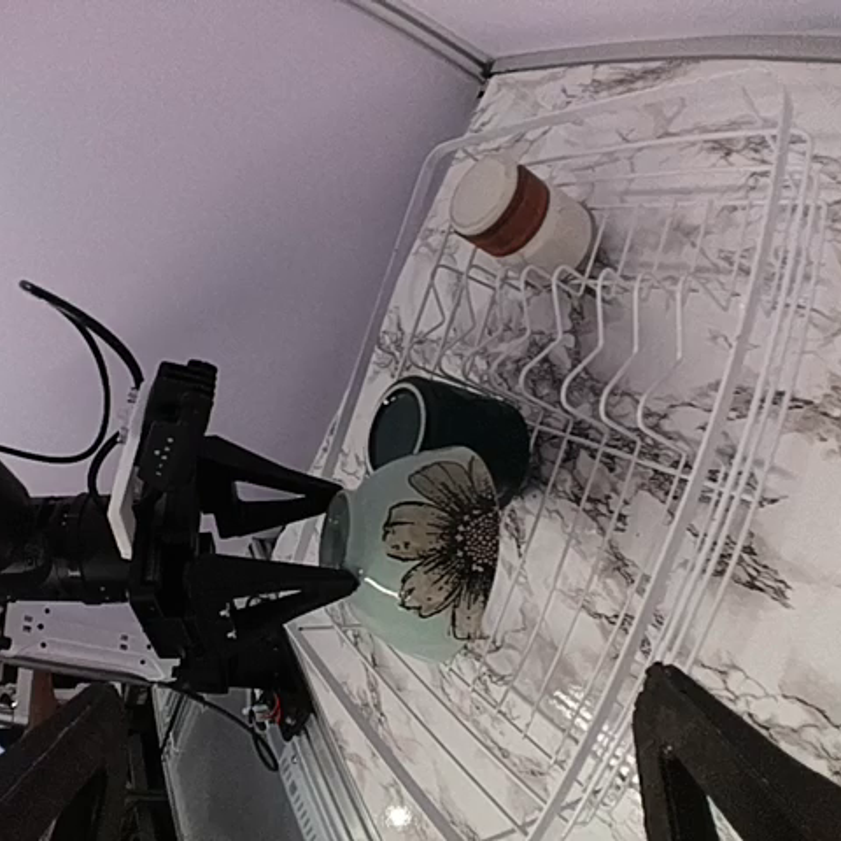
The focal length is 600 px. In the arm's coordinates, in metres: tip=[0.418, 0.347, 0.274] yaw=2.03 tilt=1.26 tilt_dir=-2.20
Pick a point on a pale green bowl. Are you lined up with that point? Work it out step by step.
Pale green bowl: pixel (414, 533)
Going straight down, the gripper lands at: (814, 673)
Gap right in the image ≈ -0.118 m
Gap up in the image ≈ 0.089 m
Image right, in the arm's axes = (cos(yaw), sin(yaw)) = (cos(2.03), sin(2.03)) = (-0.443, 0.896)
Image up, in the arm's axes = (-sin(yaw), cos(yaw)) = (-0.896, -0.443)
Move = gap right * image right + gap up * image up = -0.118 * (-0.443, 0.896) + 0.089 * (-0.896, -0.443) = (-0.027, -0.145) m
New position = tip + move = (0.418, 0.347) + (-0.027, -0.145) = (0.391, 0.202) m
Distance to move = sqrt((-0.027)^2 + (-0.145)^2) = 0.147 m
Lined up (within 0.02 m)? 0.147 >= 0.02, so no
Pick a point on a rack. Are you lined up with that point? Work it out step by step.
Rack: pixel (649, 360)
Going straight down, the gripper lands at: (814, 673)
Gap right in the image ≈ -0.054 m
Gap up in the image ≈ 0.216 m
Image right, in the arm's axes = (cos(yaw), sin(yaw)) = (cos(2.03), sin(2.03)) = (-0.443, 0.896)
Image up, in the arm's axes = (-sin(yaw), cos(yaw)) = (-0.896, -0.443)
Move = gap right * image right + gap up * image up = -0.054 * (-0.443, 0.896) + 0.216 * (-0.896, -0.443) = (-0.170, -0.144) m
New position = tip + move = (0.418, 0.347) + (-0.170, -0.144) = (0.248, 0.203) m
Distance to move = sqrt((-0.170)^2 + (-0.144)^2) = 0.223 m
Lined up (within 0.02 m)? 0.223 >= 0.02, so no
